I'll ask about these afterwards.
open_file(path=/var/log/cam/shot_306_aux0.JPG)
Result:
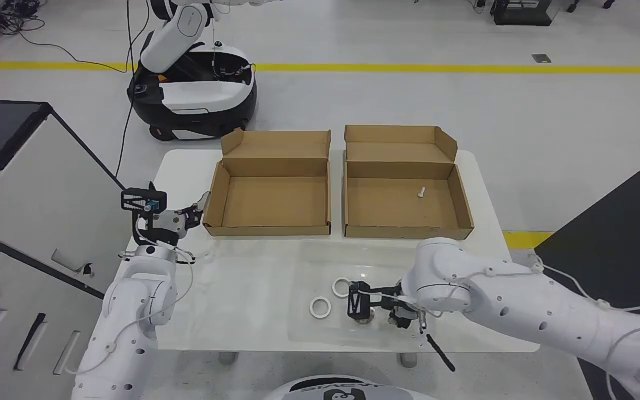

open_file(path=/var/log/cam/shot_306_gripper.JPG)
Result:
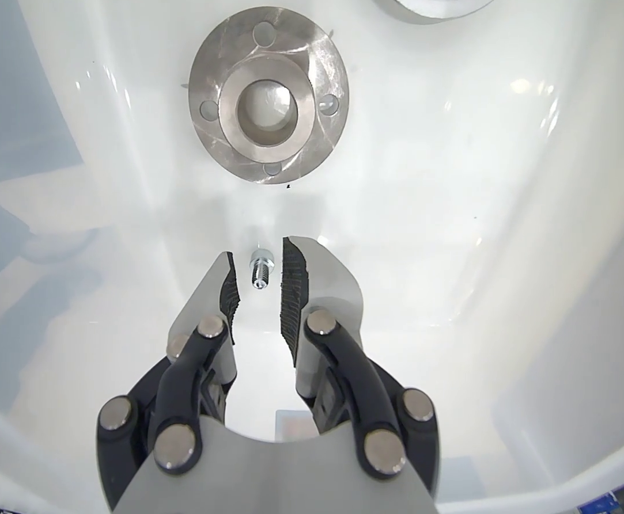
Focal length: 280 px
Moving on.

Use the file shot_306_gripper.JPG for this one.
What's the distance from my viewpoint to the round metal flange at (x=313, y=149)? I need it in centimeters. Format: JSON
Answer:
{"estimate_cm": 10.4}
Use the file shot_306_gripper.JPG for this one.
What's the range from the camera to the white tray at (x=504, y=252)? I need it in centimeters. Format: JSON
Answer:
{"estimate_cm": 15.8}
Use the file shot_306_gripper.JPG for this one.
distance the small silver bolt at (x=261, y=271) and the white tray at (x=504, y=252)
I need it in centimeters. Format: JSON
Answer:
{"estimate_cm": 13.3}
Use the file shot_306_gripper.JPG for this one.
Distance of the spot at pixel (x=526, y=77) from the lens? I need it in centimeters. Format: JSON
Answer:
{"estimate_cm": 10.6}
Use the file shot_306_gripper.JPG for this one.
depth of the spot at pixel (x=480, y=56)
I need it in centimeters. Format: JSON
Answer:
{"estimate_cm": 10.1}
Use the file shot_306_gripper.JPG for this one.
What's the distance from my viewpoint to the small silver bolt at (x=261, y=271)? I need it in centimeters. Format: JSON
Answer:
{"estimate_cm": 13.3}
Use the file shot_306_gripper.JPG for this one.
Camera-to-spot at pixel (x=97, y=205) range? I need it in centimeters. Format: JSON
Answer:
{"estimate_cm": 11.5}
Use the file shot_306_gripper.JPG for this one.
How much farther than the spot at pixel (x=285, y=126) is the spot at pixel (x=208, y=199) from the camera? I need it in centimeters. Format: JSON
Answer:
{"estimate_cm": 3.2}
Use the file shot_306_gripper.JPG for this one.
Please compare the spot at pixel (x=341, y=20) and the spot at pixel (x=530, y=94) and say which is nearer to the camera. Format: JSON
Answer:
{"estimate": "spot at pixel (x=341, y=20)"}
